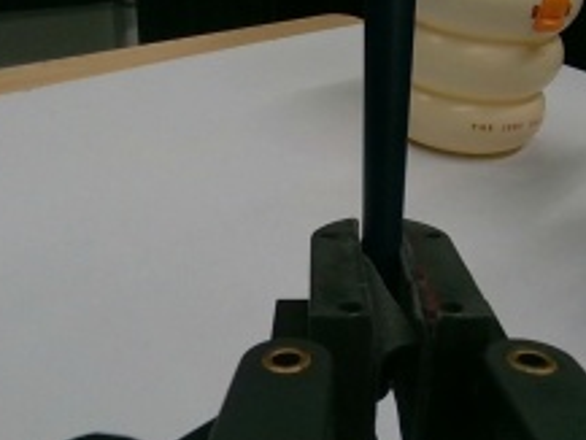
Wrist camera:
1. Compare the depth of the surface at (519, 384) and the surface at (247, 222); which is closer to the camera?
The surface at (519, 384) is closest.
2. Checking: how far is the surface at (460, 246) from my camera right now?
About 10.2 inches.
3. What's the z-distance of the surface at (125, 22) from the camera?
It's 67.1 inches away.
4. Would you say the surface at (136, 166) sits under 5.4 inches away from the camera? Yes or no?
no
